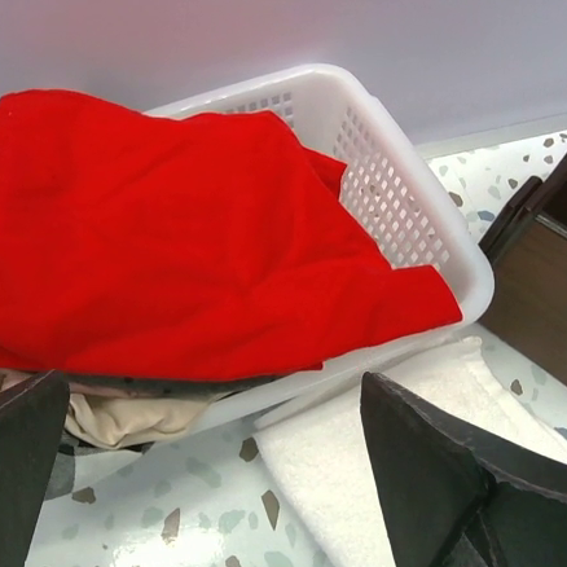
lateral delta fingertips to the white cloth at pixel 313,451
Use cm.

5.9 centimeters right

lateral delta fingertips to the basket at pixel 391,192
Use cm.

12.8 centimeters right

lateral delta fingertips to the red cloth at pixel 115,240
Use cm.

6.4 centimeters left

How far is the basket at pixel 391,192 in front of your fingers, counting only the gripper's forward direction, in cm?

Approximately 24.2 centimeters

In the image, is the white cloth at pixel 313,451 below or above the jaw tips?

Below

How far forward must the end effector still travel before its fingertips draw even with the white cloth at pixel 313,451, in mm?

Approximately 72 millimeters

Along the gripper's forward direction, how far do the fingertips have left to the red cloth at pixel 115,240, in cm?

Approximately 14.3 centimeters

